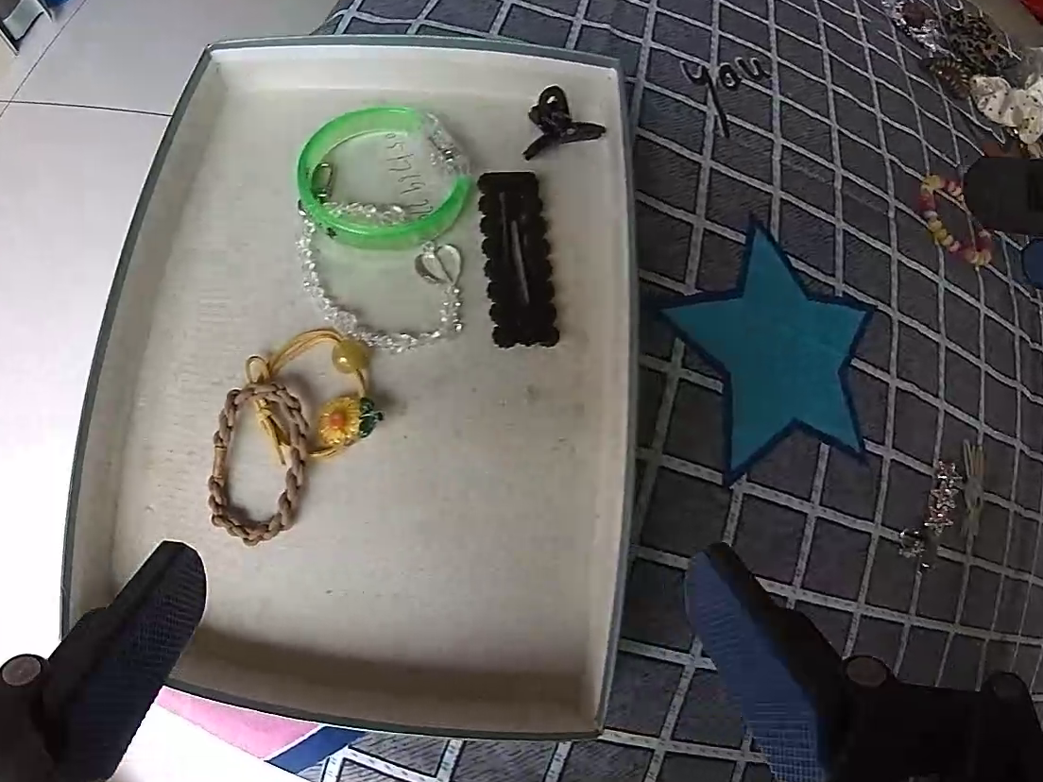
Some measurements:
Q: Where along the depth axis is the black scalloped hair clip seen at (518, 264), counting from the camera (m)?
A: Roughly 0.239 metres.
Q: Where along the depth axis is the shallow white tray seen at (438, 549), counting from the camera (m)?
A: Roughly 0.215 metres.
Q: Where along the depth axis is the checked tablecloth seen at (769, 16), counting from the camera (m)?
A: Roughly 0.298 metres.
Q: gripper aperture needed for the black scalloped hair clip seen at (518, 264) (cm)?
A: Roughly 2.8 centimetres.
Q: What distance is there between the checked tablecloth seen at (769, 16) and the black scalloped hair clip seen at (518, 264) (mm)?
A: Roughly 287 millimetres.
